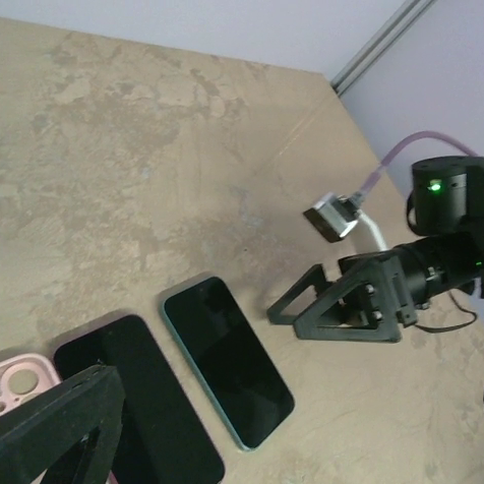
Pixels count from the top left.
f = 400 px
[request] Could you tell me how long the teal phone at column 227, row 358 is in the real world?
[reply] About 0.143 meters, I think.
